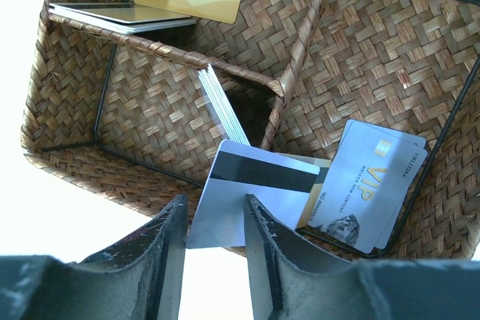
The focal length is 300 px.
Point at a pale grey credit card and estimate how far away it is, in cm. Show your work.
Position in the image: (376, 163)
Opposite edges: (339, 240), (390, 135)
Size in pixels = sqrt((390 - 339)^2 + (240 - 135)^2) = 117 px
True size: about 8.3 cm
Depth = focal length * true size / size in pixels = 300 * 8.3 / 117 = 21.3 cm
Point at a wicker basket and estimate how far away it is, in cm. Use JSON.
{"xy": [383, 68], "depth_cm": 20.0}
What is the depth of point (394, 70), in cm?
19.9
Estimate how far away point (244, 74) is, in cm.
14.9
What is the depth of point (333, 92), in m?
0.210
